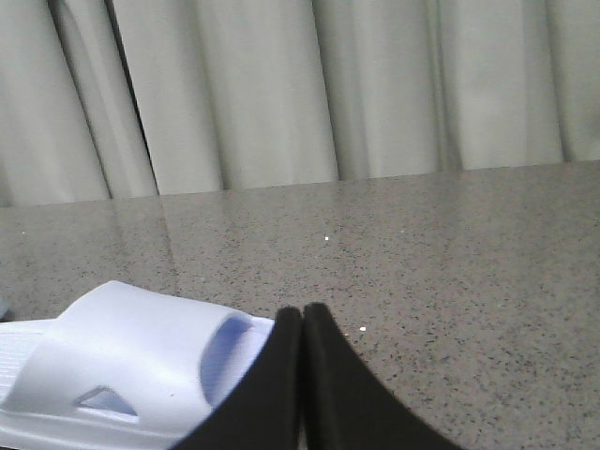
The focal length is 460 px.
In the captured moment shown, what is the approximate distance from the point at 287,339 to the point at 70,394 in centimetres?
16.7

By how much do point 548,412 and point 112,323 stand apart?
217mm

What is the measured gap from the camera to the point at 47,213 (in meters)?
0.647

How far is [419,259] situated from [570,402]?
0.175 m

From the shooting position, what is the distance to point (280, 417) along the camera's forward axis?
0.225ft

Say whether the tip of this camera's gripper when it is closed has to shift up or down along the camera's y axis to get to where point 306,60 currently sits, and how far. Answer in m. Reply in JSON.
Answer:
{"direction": "up", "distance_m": 0.231}

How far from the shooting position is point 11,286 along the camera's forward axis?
1.402 ft

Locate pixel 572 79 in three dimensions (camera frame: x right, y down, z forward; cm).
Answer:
(33.7, -17.1, 58.1)

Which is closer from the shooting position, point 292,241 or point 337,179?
point 292,241

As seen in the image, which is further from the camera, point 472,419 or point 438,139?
point 438,139

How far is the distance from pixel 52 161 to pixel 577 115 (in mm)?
728

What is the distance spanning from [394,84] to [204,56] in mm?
258

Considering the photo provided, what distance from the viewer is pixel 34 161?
2.253 ft

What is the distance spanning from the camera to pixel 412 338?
11.19 inches

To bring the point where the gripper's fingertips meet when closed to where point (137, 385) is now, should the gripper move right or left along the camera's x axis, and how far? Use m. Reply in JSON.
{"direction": "left", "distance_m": 0.075}

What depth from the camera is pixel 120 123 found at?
0.640 m

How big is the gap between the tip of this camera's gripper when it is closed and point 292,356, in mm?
30

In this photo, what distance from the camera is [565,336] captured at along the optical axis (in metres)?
0.270

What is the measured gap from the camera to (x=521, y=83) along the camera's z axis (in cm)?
57.9

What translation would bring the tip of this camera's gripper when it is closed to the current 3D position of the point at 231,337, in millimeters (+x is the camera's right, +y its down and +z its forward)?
(-42, 38, 147)

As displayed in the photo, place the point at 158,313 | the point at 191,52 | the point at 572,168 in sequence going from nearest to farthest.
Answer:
the point at 158,313 < the point at 572,168 < the point at 191,52

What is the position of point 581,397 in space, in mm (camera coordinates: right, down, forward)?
(135, 89, 225)

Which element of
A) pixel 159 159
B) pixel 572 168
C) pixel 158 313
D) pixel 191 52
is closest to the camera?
pixel 158 313

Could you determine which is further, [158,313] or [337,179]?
[337,179]

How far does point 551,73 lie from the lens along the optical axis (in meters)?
0.576

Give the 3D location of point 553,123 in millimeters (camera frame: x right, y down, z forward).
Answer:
(322, -118, 596)

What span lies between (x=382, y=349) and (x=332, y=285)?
0.294 feet
